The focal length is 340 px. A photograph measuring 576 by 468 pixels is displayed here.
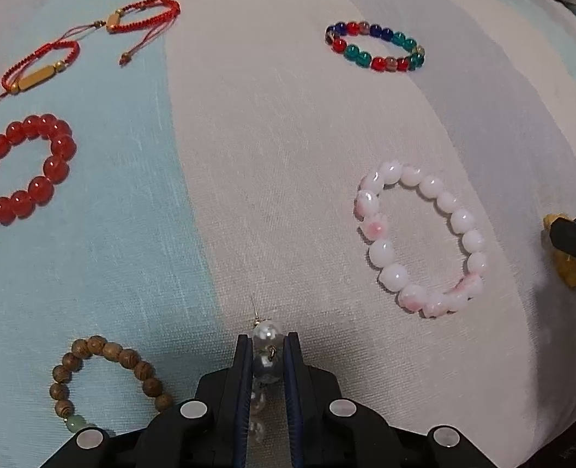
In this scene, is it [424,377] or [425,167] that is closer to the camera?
[424,377]

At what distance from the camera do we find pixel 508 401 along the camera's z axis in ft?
0.411

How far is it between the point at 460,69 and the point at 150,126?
222mm

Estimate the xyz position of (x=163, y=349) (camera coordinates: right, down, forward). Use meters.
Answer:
(-0.049, 0.045, 0.121)

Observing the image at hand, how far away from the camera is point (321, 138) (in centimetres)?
16.5

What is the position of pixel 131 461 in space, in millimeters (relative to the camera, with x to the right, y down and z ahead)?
(-35, 51, 57)

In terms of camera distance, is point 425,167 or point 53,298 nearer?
point 53,298

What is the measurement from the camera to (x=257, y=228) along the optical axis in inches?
5.65

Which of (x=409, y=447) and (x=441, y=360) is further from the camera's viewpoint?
(x=441, y=360)

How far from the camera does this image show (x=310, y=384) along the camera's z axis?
0.086m

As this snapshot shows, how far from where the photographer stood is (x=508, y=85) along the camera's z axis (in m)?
0.217

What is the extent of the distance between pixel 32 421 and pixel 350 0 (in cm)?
35.7

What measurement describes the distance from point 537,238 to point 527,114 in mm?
116

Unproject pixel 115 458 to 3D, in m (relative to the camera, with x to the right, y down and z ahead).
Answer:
(-0.039, 0.051, 0.057)

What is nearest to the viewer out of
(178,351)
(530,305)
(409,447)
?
(409,447)

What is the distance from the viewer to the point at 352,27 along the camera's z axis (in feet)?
0.680

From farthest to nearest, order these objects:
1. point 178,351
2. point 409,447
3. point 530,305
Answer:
point 530,305 → point 178,351 → point 409,447

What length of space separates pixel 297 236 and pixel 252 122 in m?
0.066

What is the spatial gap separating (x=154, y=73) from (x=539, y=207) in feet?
0.828

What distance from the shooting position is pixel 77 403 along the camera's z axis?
0.350ft

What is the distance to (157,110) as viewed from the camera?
0.538 ft

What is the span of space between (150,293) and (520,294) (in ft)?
0.602

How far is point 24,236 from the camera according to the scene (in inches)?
5.15
